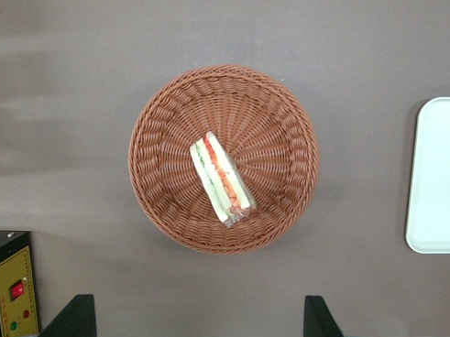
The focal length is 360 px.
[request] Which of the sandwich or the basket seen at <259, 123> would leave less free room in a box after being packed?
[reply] the basket
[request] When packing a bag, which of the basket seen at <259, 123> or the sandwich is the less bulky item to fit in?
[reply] the sandwich
